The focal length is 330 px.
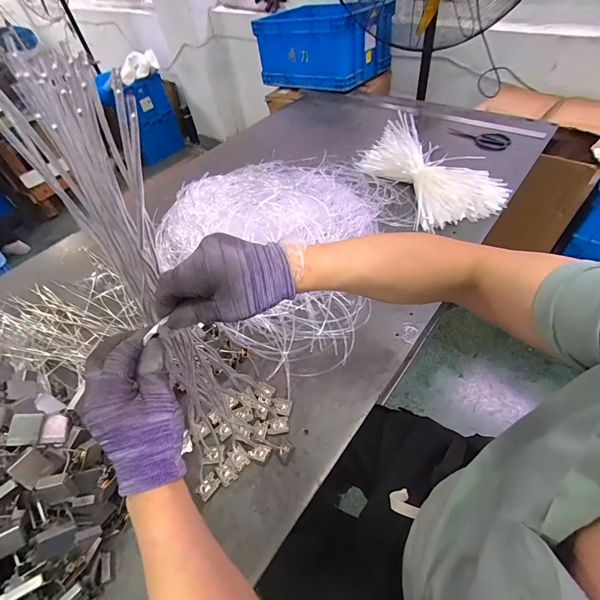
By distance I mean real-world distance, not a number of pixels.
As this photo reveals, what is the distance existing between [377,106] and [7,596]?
1552mm

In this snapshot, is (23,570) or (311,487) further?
(311,487)

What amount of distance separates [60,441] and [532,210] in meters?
1.348

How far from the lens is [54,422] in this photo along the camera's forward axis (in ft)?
1.229

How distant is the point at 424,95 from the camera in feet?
5.084

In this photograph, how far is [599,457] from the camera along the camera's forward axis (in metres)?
0.182

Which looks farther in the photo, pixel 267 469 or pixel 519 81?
pixel 519 81

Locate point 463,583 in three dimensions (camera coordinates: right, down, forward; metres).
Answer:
(0.145, 0.251, 0.292)

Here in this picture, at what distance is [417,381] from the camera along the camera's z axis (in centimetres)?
137.4

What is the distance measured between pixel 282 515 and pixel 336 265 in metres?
0.401

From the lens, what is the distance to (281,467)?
1.755ft

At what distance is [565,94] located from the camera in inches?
47.02

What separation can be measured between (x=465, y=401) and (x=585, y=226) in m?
0.745

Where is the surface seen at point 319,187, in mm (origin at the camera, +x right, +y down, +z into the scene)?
(53, -308, 906)

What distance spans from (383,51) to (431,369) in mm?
1369

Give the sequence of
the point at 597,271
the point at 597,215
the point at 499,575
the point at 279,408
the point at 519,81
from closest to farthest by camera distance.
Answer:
the point at 499,575 → the point at 597,271 → the point at 279,408 → the point at 597,215 → the point at 519,81

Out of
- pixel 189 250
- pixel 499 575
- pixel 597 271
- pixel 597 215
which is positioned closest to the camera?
pixel 499 575

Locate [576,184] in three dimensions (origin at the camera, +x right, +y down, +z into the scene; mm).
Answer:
(863, -360, 1032)

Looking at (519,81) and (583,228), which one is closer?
(583,228)

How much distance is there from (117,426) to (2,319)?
0.738 metres

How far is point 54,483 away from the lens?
12.95 inches

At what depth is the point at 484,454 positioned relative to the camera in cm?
36.0

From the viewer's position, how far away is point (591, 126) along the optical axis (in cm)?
111.8
